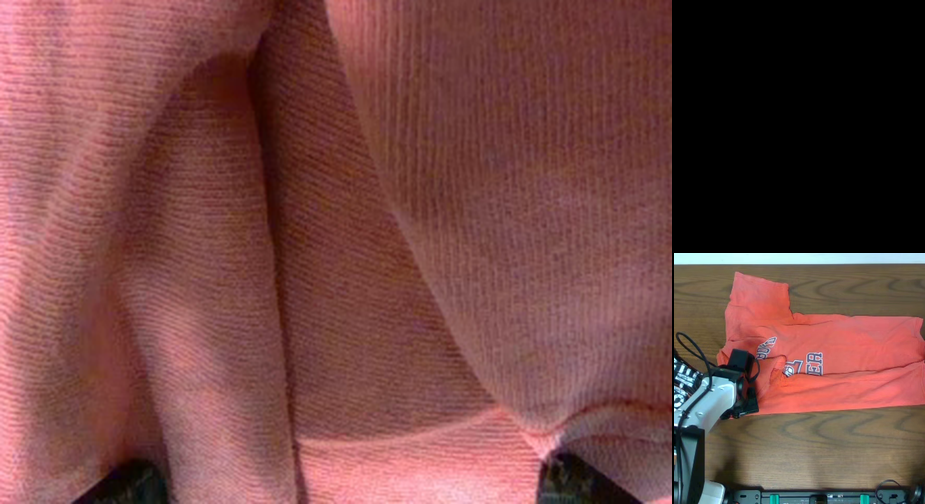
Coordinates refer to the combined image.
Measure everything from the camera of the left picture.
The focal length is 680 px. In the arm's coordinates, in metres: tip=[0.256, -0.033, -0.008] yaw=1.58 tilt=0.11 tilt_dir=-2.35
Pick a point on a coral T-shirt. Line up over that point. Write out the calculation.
Coral T-shirt: pixel (618, 151)
Going straight down, the gripper lands at: (346, 482)
Error right in the picture ≈ 0.029 m
Error up in the picture ≈ 0.051 m
Picture right, in the arm's axes = (cos(yaw), sin(yaw)) = (cos(1.58), sin(1.58)) = (-0.009, 1.000)
Picture up, in the arm's axes = (-sin(yaw), cos(yaw)) = (-1.000, -0.009)
Move = error right * picture right + error up * picture up = 0.029 * (-0.009, 1.000) + 0.051 * (-1.000, -0.009) = (-0.051, 0.029) m
Target = tip + move = (0.256, -0.033) + (-0.051, 0.029) = (0.205, -0.004) m
Distance to move = sqrt((-0.051)^2 + 0.029^2) = 0.059 m
Already lined up (within 0.02 m)? 0.059 >= 0.02, so no
